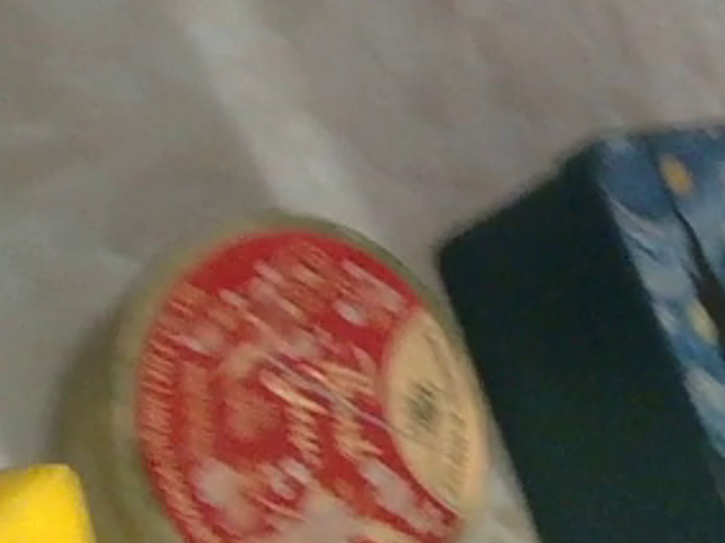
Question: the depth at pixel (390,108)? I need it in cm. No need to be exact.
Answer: 35 cm

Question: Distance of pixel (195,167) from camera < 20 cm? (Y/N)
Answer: N

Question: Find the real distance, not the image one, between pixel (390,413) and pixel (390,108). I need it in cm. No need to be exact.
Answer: 13 cm

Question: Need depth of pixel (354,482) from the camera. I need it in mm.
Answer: 242 mm

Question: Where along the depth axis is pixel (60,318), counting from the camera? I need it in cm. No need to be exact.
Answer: 26 cm

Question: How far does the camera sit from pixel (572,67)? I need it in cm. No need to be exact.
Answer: 42 cm

